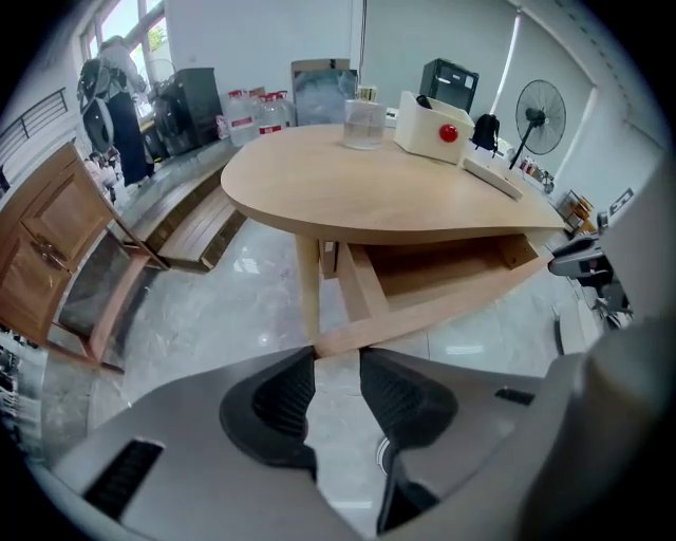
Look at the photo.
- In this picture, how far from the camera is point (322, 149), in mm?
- approximately 217 mm
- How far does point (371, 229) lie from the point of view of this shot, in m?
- approximately 0.109 m
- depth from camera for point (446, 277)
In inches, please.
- approximately 8.5 in
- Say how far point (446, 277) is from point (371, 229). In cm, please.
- approximately 18.2 cm
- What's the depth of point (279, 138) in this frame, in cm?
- approximately 27.6 cm
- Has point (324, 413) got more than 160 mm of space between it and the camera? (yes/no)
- yes
